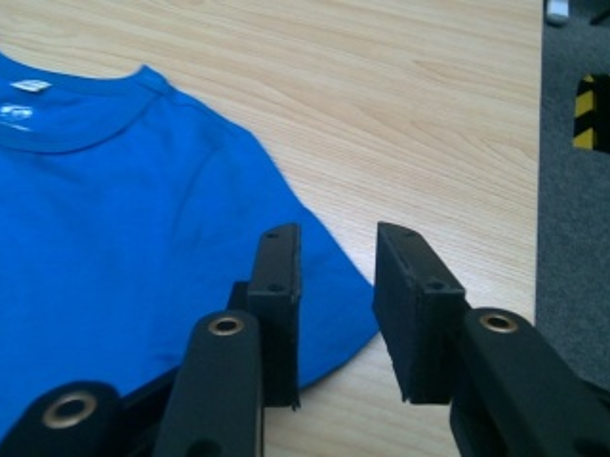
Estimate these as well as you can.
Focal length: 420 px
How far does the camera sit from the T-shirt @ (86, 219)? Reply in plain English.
Approximately 19.1 centimeters.
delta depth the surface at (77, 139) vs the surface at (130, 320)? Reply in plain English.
4.8 centimeters.
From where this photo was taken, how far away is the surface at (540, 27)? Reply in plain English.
The camera is 29.8 centimeters from the surface at (540, 27).
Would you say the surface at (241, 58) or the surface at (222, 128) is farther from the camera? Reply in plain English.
My answer is the surface at (241, 58).
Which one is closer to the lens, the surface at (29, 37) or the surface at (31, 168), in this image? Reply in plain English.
That's the surface at (31, 168).
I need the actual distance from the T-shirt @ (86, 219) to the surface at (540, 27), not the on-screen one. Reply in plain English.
Best guess: 32.4 centimeters.
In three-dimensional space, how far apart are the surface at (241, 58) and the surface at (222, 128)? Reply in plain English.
roughly 6.5 centimeters
